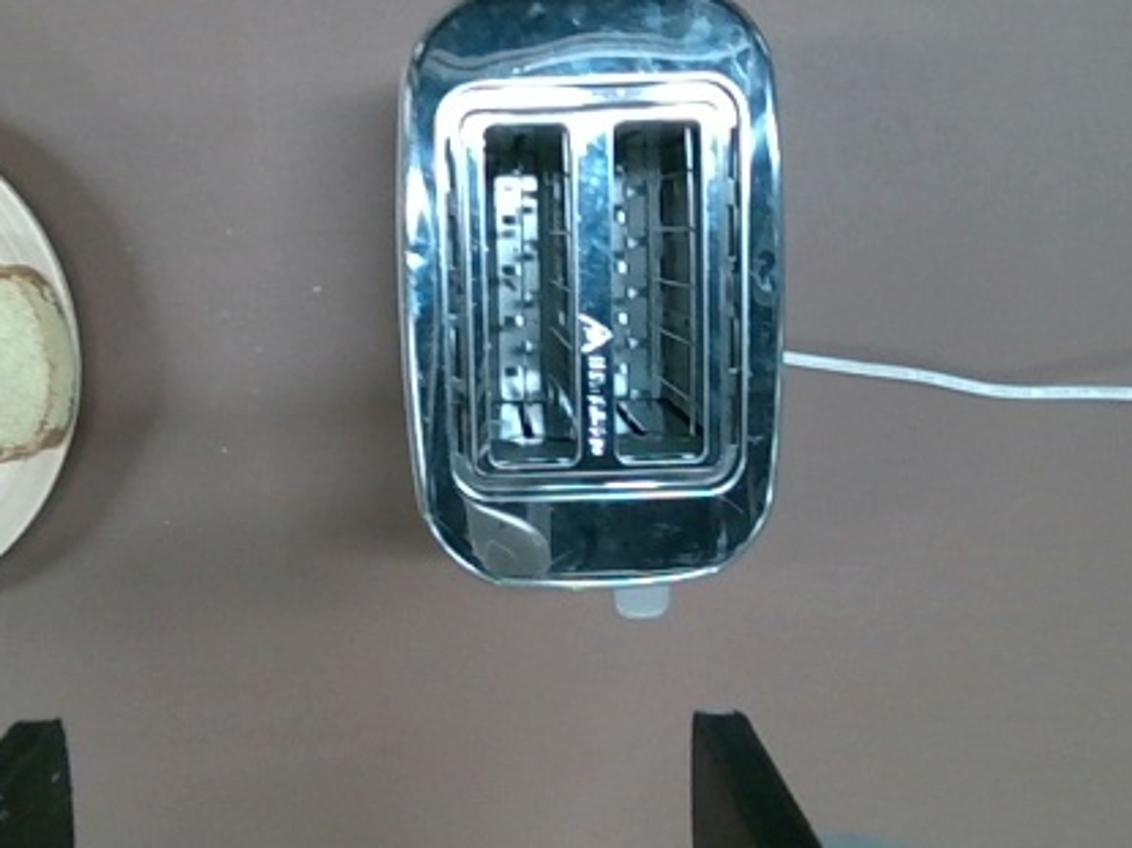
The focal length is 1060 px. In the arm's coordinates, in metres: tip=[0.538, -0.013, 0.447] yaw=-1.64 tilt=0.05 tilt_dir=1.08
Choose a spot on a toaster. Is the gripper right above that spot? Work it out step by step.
Toaster: at (587, 170)
Spot straight below the gripper: (449, 432)
Offset right in the picture: about 0.058 m
Offset up in the picture: about 0.106 m
Picture right, in the arm's axes = (cos(yaw), sin(yaw)) = (cos(-1.64), sin(-1.64)) = (-0.069, -0.998)
Picture up, in the arm's axes = (-sin(yaw), cos(yaw)) = (0.998, -0.069)
Move = offset right * picture right + offset up * picture up = 0.058 * (-0.069, -0.998) + 0.106 * (0.998, -0.069) = (0.102, -0.065) m
New position = tip + move = (0.538, -0.013) + (0.102, -0.065) = (0.640, -0.078) m
Length of the move = sqrt(0.102^2 + (-0.065)^2) = 0.121 m
Lined up (within 0.02 m)? 0.121 >= 0.02, so no
